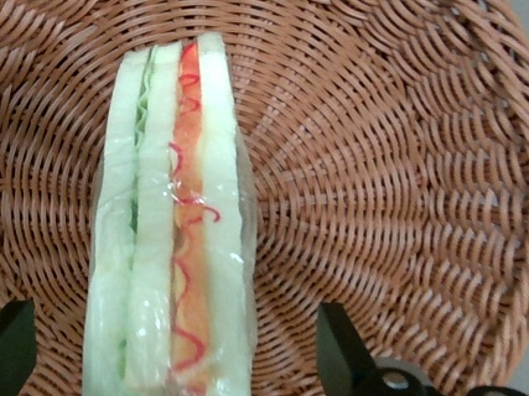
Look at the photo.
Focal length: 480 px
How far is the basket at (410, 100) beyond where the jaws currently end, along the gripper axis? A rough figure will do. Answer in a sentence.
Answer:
To be level with the basket at (410, 100), the gripper must still advance 8 cm.
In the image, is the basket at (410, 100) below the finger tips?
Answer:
No.
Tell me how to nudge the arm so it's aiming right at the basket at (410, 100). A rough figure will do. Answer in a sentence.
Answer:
To aim the arm at the basket at (410, 100), jog it 11 cm right and 7 cm up.
